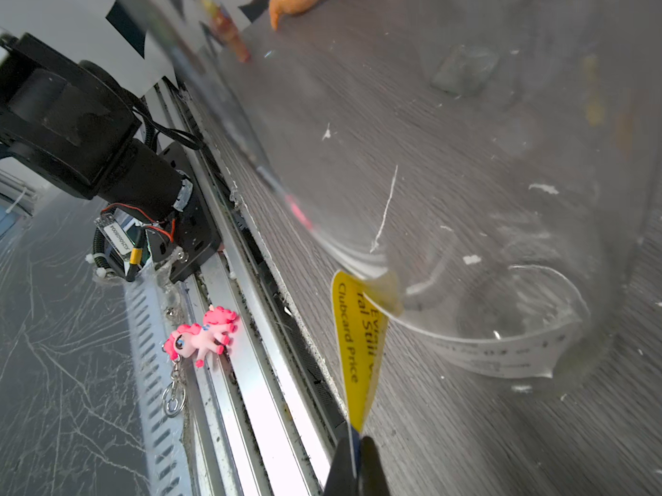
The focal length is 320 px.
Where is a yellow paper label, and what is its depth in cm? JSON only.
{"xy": [362, 323], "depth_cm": 10.7}
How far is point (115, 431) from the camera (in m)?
0.25
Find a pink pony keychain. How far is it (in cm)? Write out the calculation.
Pixel: (203, 337)
Opposite edges: (171, 359), (236, 316)
Apparent span = sqrt((236 - 171)^2 + (359 - 316)^2) = 78 px
Physical span ≈ 5.8 cm
Depth = focal length * physical span / apparent span = 320 * 5.8 / 78 = 23.8 cm
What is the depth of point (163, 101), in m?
0.48
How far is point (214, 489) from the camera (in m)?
0.20
